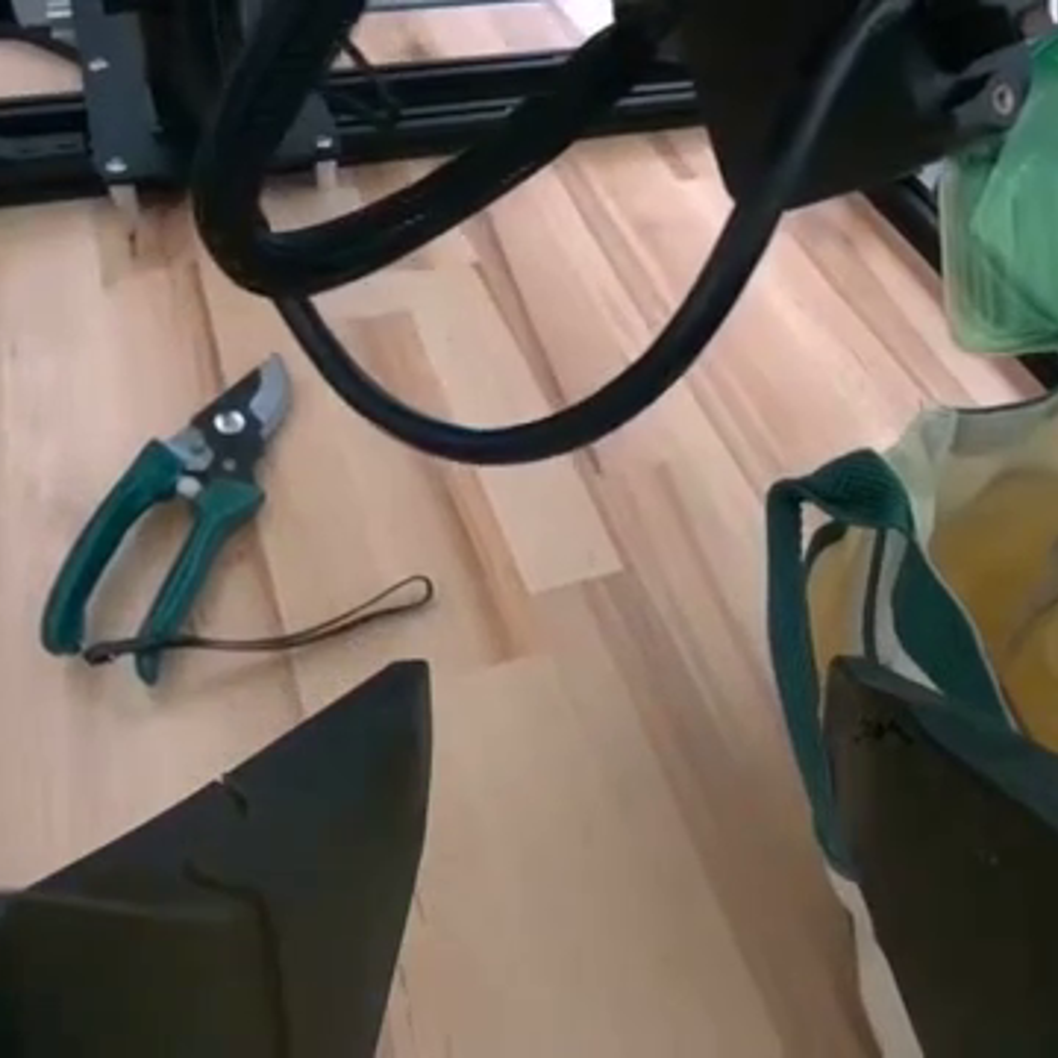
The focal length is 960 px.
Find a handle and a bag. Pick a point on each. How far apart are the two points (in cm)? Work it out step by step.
Handle: at (151, 474), depth ≈ 37.3 cm
Bag: at (1053, 615), depth ≈ 30.5 cm
Offset in the image plane ≈ 32.1 cm
Depth offset = 37.3 − 30.5 = 6.8 cm
Total distance = √(offset in the image plane² + depth offset²) = √(32.1² + 6.8²) = 32.8 cm
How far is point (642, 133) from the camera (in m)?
0.60
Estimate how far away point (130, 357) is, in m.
0.44
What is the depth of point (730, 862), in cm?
31.6
